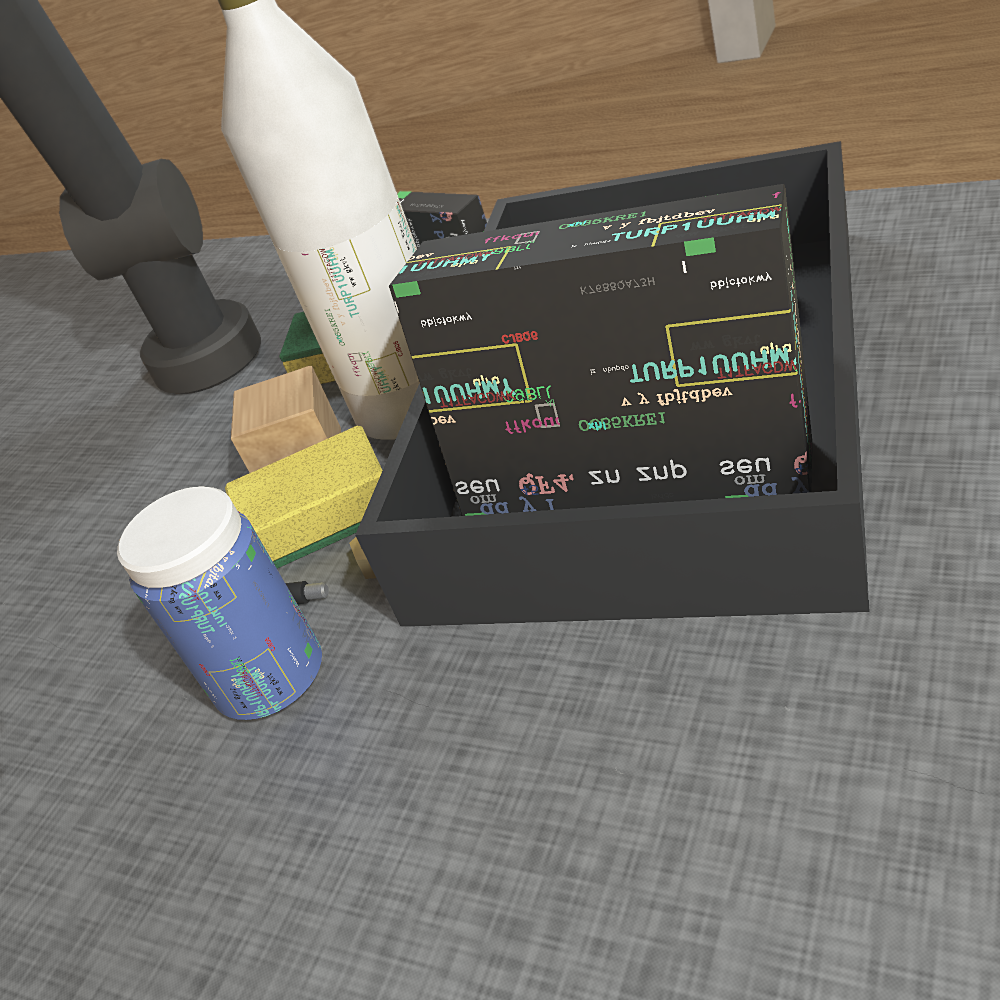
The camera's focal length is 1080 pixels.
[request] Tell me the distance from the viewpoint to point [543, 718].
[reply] 553 millimeters.
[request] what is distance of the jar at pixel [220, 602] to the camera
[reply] 548 millimeters.
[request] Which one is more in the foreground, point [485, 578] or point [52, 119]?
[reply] Point [485, 578].
